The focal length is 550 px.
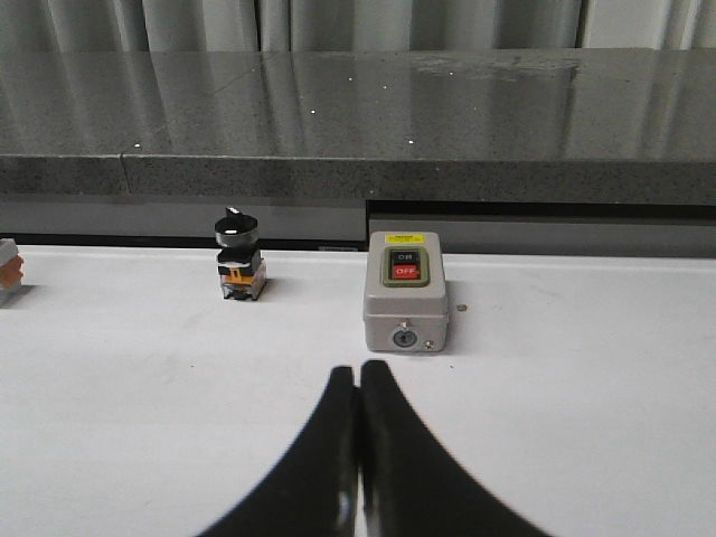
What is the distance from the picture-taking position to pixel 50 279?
0.50 metres

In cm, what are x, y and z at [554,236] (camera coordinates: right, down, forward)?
(18.6, -1.8, 51.4)

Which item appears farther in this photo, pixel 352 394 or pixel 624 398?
pixel 624 398

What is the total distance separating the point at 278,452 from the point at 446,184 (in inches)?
10.65

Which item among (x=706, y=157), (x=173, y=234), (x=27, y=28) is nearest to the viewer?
(x=706, y=157)

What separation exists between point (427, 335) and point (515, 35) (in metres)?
0.81

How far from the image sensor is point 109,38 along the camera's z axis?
108.7 cm

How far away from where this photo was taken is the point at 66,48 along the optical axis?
1.08 meters

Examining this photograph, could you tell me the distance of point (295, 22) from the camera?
1.01 metres

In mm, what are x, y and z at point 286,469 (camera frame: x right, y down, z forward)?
(-9, 29, 75)

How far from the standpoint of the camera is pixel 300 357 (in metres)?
0.40

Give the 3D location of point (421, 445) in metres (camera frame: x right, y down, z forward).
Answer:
(0.010, 0.028, 0.080)

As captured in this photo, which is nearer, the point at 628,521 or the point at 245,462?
the point at 628,521

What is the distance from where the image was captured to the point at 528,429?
0.33 m

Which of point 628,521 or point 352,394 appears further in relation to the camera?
point 628,521

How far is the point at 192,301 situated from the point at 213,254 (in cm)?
8.1

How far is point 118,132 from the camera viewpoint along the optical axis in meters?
0.56

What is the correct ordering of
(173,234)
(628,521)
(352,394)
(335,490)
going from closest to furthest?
1. (335,490)
2. (352,394)
3. (628,521)
4. (173,234)

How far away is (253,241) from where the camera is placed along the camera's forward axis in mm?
444

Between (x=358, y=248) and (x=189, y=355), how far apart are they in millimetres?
202

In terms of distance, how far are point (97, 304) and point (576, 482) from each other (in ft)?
1.24

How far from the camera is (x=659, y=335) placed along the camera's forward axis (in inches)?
16.16

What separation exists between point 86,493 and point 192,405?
7.7 cm
